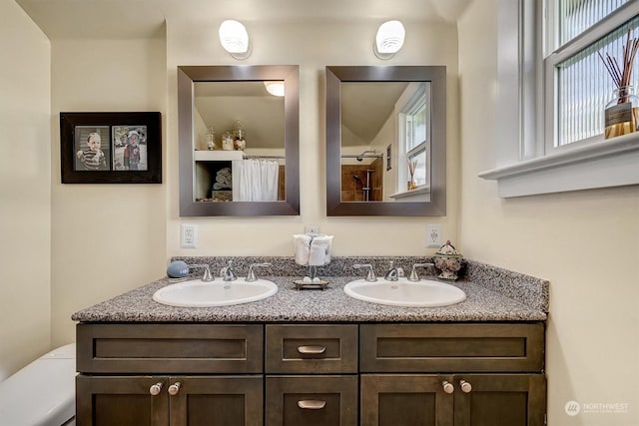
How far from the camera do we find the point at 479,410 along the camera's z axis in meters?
0.89

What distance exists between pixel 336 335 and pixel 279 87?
121cm

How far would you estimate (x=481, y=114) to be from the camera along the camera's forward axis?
125cm

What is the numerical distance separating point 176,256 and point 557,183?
1.60 metres

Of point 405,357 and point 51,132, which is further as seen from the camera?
point 51,132

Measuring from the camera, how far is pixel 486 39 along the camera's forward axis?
121 centimetres

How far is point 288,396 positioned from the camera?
90 cm

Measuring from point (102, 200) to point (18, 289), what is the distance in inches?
22.2

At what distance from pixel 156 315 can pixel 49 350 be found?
120 centimetres

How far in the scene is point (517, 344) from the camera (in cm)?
90

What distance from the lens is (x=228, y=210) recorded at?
1445mm

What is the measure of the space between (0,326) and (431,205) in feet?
7.11

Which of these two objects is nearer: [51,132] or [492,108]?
[492,108]

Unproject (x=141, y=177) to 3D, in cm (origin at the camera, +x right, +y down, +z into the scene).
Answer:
(-97, -19, 151)

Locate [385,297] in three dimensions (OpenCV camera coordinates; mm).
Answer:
(306, 391, 1286)

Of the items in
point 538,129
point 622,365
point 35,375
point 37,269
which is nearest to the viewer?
point 622,365

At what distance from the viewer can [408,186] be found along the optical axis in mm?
1460

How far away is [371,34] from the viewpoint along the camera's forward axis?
146cm

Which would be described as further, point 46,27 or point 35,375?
point 46,27

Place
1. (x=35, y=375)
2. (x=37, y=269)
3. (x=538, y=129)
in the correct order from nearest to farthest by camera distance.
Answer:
(x=538, y=129), (x=35, y=375), (x=37, y=269)

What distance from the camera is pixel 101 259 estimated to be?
1535mm

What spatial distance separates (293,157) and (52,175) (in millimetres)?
1327

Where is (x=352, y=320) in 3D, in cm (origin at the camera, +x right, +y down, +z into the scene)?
(11, 35, 90)
